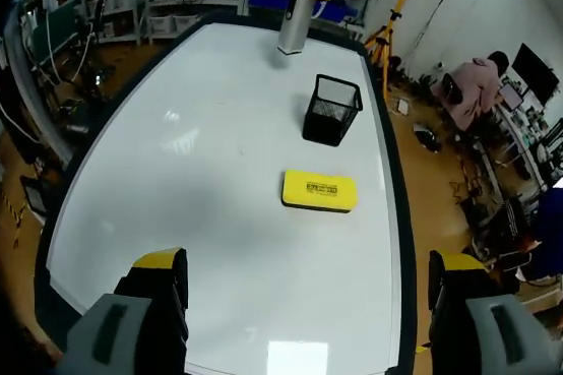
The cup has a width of 7.5 centimetres.
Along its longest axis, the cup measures 12.0 centimetres.
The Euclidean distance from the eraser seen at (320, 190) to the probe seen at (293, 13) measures 32.7 centimetres.
